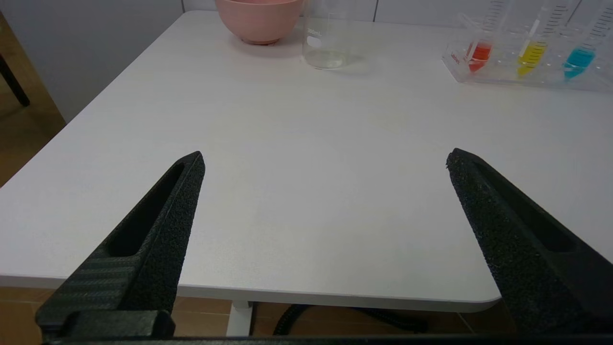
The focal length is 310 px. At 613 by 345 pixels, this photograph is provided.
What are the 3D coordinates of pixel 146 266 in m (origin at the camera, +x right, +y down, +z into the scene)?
(-0.037, 0.023, 0.073)

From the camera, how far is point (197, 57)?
0.469 m

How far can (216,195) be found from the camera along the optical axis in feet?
0.918

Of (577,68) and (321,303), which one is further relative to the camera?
(577,68)

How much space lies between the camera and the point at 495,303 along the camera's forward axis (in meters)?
0.229

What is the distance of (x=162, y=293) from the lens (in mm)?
80

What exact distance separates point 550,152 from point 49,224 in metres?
0.504

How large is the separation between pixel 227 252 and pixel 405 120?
26.2 cm

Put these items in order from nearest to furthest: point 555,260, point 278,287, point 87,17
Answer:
point 555,260 < point 278,287 < point 87,17

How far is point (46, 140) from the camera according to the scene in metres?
1.443

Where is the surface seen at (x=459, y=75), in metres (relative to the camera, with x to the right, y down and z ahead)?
(0.231, -0.140, 0.455)

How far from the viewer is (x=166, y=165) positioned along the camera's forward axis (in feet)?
1.003

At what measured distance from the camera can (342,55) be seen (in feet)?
1.545

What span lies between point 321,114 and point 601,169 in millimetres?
311

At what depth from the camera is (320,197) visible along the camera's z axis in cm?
28.5

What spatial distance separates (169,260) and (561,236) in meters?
0.103

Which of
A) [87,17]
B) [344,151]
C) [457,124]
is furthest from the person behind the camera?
[87,17]

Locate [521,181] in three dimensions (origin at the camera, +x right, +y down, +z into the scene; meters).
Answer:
(0.222, 0.012, 0.312)

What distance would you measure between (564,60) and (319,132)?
38.7 cm

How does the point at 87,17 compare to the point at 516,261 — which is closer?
the point at 516,261

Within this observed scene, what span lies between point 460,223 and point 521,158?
0.449 ft

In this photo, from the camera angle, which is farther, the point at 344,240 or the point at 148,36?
the point at 148,36

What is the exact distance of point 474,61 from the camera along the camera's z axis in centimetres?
45.1
